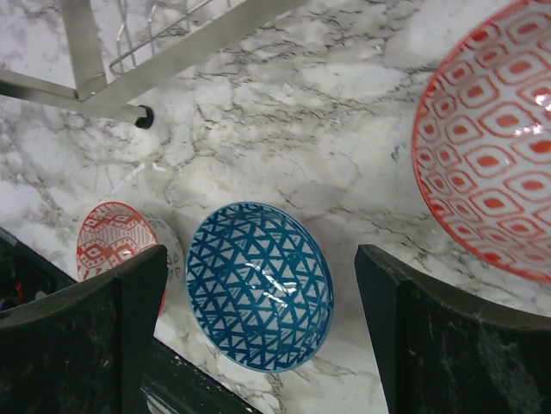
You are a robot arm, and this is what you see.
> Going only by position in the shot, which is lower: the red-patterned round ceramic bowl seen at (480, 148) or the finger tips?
The finger tips.
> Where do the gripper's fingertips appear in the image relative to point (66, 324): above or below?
Above.
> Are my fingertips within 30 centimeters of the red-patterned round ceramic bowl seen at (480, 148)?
Yes.
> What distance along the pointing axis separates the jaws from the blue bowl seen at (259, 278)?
53 millimeters.
